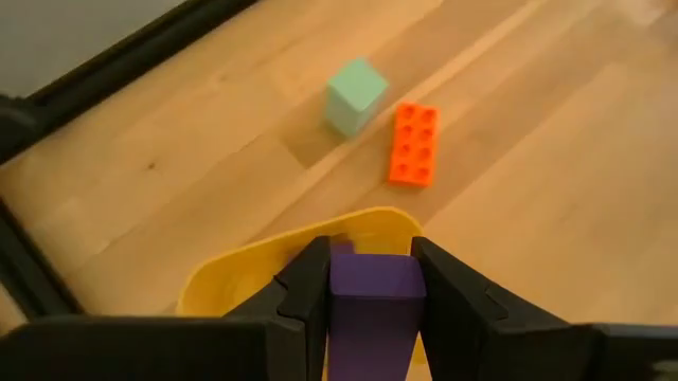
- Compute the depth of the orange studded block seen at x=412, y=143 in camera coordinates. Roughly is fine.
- 29cm
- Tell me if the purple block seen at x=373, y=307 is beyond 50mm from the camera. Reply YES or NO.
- YES
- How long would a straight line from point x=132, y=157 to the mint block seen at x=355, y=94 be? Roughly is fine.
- 18cm
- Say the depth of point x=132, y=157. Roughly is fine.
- 27cm
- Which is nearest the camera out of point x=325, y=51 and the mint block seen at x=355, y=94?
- the mint block seen at x=355, y=94
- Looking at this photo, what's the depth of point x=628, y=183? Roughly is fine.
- 30cm
